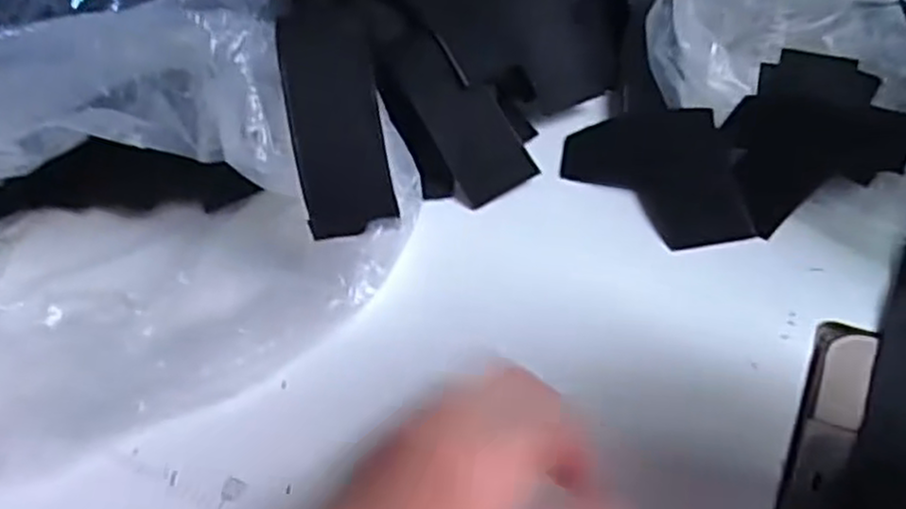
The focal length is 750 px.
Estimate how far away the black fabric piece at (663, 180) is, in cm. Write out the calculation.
Edges: (561, 176), (734, 176)
Actual span ~ 11.1 cm
Span in pixels = 734 - 561 = 173 px
Distance = focal length * actual span / span in pixels = 750 * 11.1 / 173 = 48.1 cm
